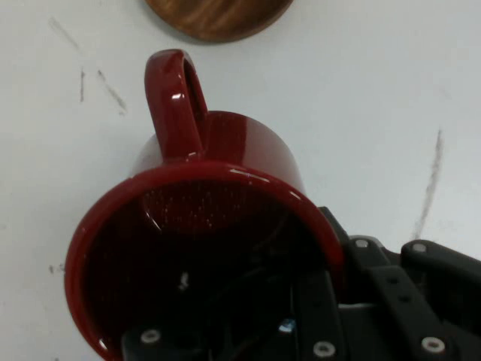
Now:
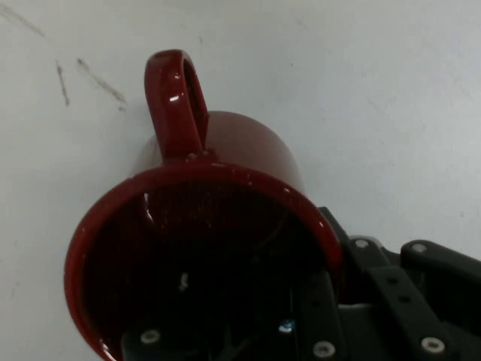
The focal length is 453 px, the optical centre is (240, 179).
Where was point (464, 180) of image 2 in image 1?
[354, 220]
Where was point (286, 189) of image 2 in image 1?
moved
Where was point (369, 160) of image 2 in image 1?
hidden
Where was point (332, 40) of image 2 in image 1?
[282, 101]
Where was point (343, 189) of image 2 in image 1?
hidden
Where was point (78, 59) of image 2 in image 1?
[99, 71]
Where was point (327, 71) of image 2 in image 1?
[274, 122]
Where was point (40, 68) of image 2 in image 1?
[69, 71]
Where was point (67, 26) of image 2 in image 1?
[97, 46]
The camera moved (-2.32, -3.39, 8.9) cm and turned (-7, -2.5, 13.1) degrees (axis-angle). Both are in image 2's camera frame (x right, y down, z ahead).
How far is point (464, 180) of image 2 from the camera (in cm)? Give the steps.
In image 1: (354, 220)
Lens distortion: small
Corrected for the turn = (354, 220) rotated by (7, 2.5, -13.1) degrees = (375, 136)
Shift in x = 375 - 464 = -89 px
Pixels from centre = 375 - 240 = 135 px
Depth = (focal length * move right - pixels from centre * move ahead) / shift = (453 * (-2.32) - 135 * 8.9) / (-89) = (-1050.96 - 1201.5) / (-89) = -2252.46 / (-89) = 25.3 cm
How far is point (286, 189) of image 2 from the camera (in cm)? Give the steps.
In image 1: it moved, so can't triangulate
Depth by eye ~ 13.3 cm
